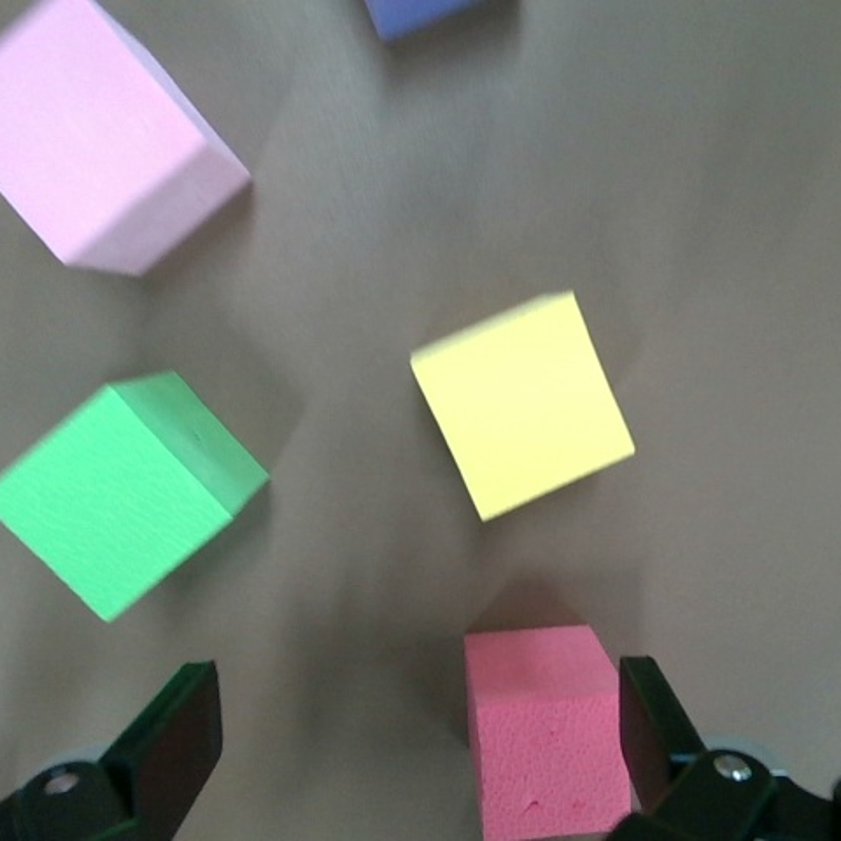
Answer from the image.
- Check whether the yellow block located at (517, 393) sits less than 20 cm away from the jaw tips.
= yep
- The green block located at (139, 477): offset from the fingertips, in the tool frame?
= 9.8 cm left, then 3.4 cm up, then 6.8 cm forward
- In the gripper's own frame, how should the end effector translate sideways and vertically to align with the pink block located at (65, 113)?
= 11.3 cm left, then 15.0 cm up
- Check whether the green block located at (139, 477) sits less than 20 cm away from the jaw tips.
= yep
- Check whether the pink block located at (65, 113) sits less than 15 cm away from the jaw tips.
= nope
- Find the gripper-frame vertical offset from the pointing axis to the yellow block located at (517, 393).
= 6.2 cm up
